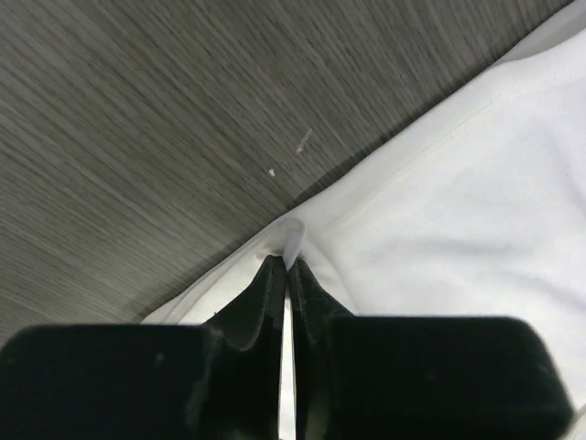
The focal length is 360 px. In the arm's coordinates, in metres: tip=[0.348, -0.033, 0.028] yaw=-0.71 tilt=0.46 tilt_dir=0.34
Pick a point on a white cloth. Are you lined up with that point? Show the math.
White cloth: at (459, 220)
Going straight down, the gripper lands at: (279, 250)
Error right in the picture ≈ 0.090 m
Error up in the picture ≈ 0.006 m
Picture right, in the arm's axes = (cos(yaw), sin(yaw)) = (cos(-0.71), sin(-0.71)) = (0.758, -0.652)
Picture up, in the arm's axes = (-sin(yaw), cos(yaw)) = (0.652, 0.758)
Move = error right · picture right + error up · picture up = 0.090 · (0.758, -0.652) + 0.006 · (0.652, 0.758) = (0.072, -0.054) m
New position = tip + move = (0.348, -0.033) + (0.072, -0.054) = (0.420, -0.087) m
Length of the move = √(0.072² + (-0.054)²) = 0.090 m
Lined up (within 0.02 m)? 0.090 ≥ 0.02, so no
